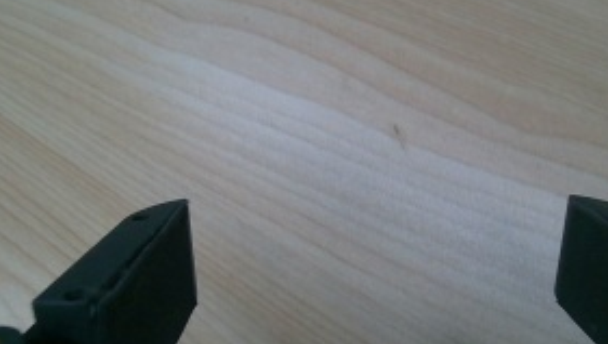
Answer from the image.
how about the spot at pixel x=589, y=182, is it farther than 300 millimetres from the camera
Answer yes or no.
no
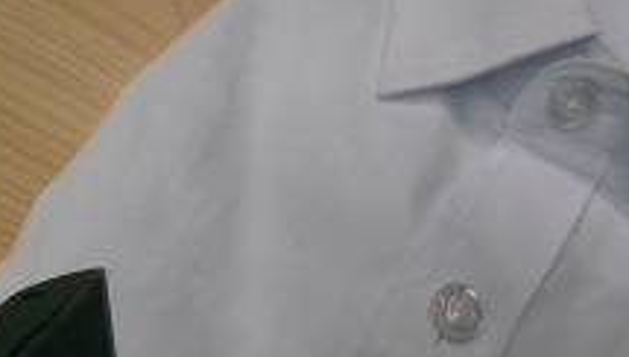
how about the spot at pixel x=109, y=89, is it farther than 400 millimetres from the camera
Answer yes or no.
no
